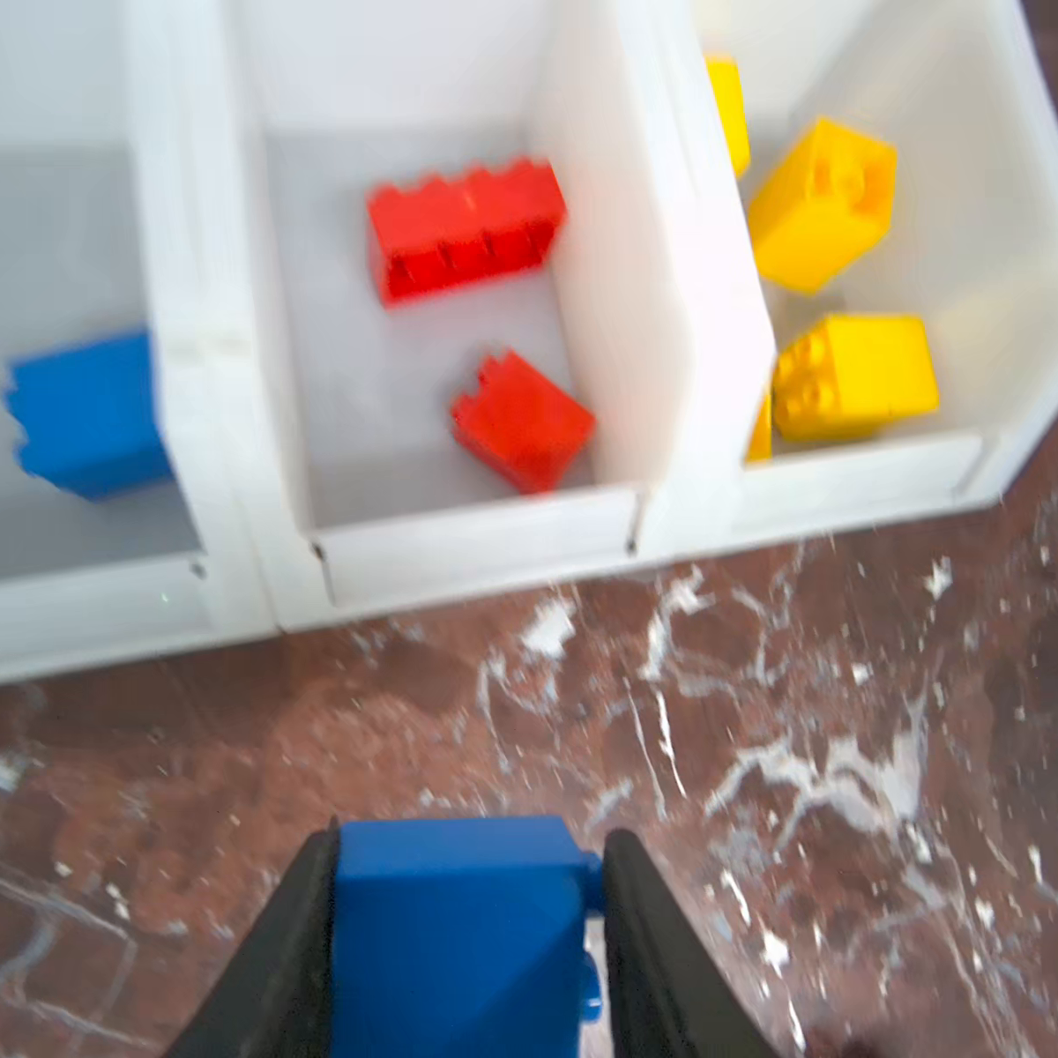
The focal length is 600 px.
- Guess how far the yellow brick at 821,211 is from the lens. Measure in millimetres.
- 201 millimetres
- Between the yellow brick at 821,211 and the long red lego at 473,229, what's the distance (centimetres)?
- 11.8 centimetres
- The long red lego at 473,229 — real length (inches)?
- 2.6 inches
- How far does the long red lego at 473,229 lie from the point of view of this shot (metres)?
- 0.190 metres
